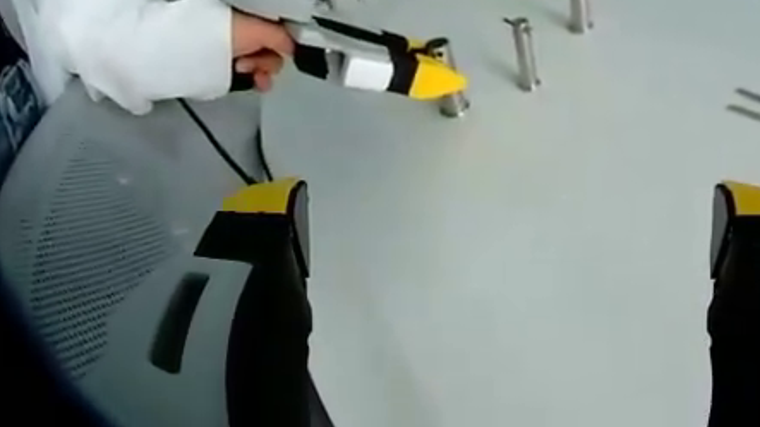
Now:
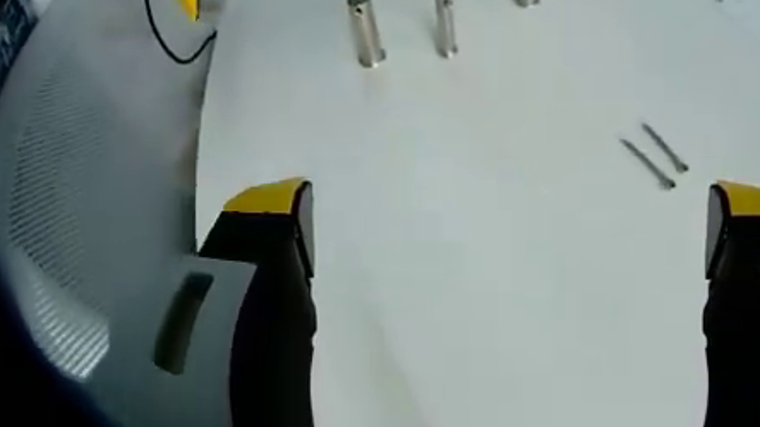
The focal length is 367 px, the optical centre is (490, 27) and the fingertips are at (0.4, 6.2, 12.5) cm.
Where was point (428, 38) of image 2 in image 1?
[504, 78]
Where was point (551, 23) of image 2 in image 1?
[611, 39]
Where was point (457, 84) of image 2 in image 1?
[554, 108]
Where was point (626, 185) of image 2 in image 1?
[751, 139]
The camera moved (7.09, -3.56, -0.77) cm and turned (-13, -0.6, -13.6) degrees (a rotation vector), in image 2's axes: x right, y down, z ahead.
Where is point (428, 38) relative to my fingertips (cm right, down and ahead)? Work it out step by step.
Match in image 1: (504, 78)
Lens distortion: small
Corrected for the turn = (504, 78) rotated by (13, 0.6, 13.6) degrees = (505, -3)
Parallax in x = 505 - 428 = 77 px
Pixels from centre = 505 - 490 = 15 px
Depth = (focal length · move right - pixels from centre · move ahead) / parallax = (367 · 7.09 - 15 · (-0.77)) / 77 = (2602.03 - (-11.55)) / 77 = 2613.58 / 77 = 33.9 cm
Right of the camera ≈ -5.9 cm
Down from the camera ≈ 1.0 cm
From the fingertips = (right, down, depth) - fingertips = (-5.9, 1.0, 33.9) - (0.4, 6.2, 12.5) = (-6.3, -5.2, 21.4) cm
Between the fingers? no
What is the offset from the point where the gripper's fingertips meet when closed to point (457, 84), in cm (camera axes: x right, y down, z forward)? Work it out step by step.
Match in image 1: (554, 108)
Lens distortion: small
Corrected for the turn = (554, 108) rotated by (13, 0.6, 13.6) degrees = (546, 37)
Parallax in x = 546 - 457 = 89 px
Pixels from centre = 546 - 490 = 56 px
Depth = (focal length · move right - pixels from centre · move ahead) / parallax = (367 · 7.09 - 56 · (-0.77)) / 89 = (2602.03 - (-43.12)) / 89 = 2645.15 / 89 = 29.7 cm
Right of the camera = (x - centre x) · depth / focal length = (457 - 490) · 29.7 / 367 = -2.7 cm
Down from the camera = (y - centre y) · depth / focal length = (84 - 27) · 29.7 / 367 = 4.6 cm
From the fingertips = (right, down, depth) - fingertips = (-2.7, 4.6, 29.7) - (0.4, 6.2, 12.5) = (-3.1, -1.6, 17.2) cm
Between the fingers? no
